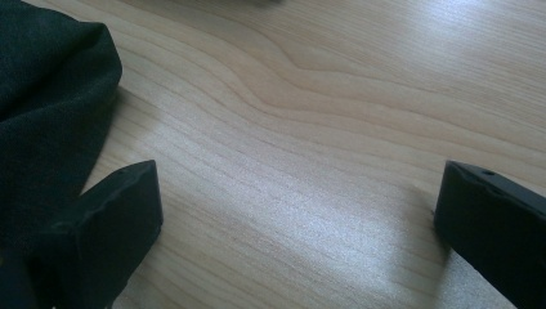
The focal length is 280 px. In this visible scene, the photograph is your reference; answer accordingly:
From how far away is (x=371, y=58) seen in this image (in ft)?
0.43

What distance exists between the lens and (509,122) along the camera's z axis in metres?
0.12

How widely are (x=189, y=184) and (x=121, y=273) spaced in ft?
0.14

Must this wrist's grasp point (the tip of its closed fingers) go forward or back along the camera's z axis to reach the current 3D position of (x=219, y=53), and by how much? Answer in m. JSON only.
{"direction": "forward", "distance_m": 0.020}

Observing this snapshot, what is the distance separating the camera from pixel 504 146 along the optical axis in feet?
0.36

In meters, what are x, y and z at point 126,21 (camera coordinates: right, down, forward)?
(-0.075, -0.068, 0.143)

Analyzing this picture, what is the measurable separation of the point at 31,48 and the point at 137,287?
8.4cm

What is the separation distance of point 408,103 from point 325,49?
0.05 m

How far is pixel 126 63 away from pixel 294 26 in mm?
82

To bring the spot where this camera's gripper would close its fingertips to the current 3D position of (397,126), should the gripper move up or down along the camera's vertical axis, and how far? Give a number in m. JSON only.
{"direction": "up", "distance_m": 0.018}

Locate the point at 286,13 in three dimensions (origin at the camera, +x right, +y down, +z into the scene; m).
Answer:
(0.007, -0.073, 0.145)

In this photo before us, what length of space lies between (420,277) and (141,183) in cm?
9.0

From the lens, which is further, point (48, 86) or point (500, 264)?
point (48, 86)

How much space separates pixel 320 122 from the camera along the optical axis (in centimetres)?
11.5

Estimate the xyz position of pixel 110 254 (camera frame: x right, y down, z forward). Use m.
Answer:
(-0.035, 0.022, 0.061)

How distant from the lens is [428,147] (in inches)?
4.34

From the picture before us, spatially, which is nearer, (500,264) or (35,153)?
(500,264)

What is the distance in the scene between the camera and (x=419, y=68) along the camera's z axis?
0.13 meters

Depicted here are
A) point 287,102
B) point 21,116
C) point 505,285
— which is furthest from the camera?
point 287,102

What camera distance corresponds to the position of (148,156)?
0.357 ft

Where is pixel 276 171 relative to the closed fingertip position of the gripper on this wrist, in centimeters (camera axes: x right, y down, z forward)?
(-0.7, 0.0, -0.7)

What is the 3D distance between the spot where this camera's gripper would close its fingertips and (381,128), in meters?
0.04

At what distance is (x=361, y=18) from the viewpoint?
0.14 m

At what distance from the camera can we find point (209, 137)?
11.2 centimetres

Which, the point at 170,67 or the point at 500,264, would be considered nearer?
the point at 500,264

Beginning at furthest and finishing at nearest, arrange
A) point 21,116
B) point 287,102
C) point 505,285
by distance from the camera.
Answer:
point 287,102, point 21,116, point 505,285

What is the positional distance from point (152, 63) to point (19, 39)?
4.8 cm
